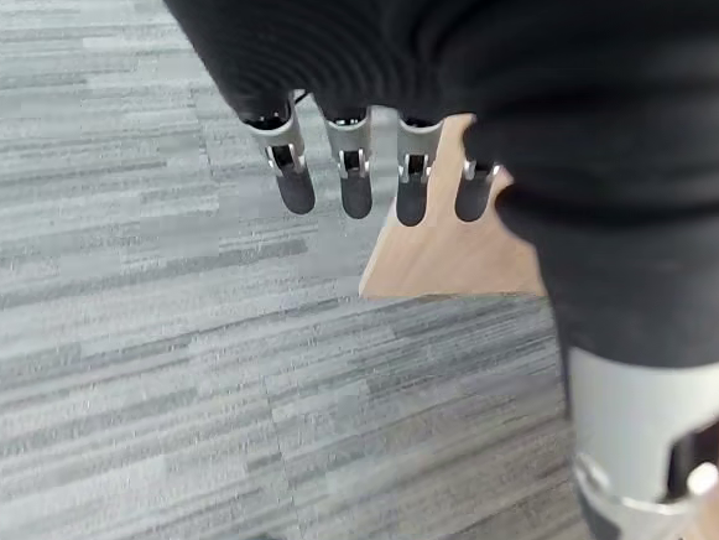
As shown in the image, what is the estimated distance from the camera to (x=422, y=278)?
0.555 metres

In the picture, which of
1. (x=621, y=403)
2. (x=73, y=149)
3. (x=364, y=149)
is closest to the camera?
(x=621, y=403)

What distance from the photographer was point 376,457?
514 millimetres

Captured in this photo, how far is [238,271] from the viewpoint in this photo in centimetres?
59.1

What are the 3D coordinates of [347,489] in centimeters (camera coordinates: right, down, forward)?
(-1.6, 29.1, 49.5)

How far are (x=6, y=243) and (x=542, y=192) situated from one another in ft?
2.345

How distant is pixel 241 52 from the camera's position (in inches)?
2.84

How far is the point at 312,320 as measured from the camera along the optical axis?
1.887ft

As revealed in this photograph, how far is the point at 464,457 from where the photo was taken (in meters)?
0.535

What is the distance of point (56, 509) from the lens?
0.442 metres

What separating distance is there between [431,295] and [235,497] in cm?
38.8

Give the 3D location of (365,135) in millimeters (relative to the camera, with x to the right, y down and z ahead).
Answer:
(2, -48, 144)

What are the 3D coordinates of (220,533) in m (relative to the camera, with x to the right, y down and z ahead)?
(-0.169, 0.321, 0.456)

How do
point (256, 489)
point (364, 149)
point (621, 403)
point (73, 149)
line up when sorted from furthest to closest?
point (73, 149) → point (256, 489) → point (364, 149) → point (621, 403)

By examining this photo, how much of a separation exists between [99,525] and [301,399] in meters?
0.269

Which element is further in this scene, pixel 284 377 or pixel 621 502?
pixel 284 377

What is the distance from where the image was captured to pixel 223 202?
0.634 m

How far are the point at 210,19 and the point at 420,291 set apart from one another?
55.4 cm

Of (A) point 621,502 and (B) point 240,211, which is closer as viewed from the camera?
(A) point 621,502

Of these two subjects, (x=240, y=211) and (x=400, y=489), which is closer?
(x=400, y=489)

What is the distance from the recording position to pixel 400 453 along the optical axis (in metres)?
0.521

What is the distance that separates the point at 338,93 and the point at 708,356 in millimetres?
80

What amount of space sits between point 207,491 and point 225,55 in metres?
0.534
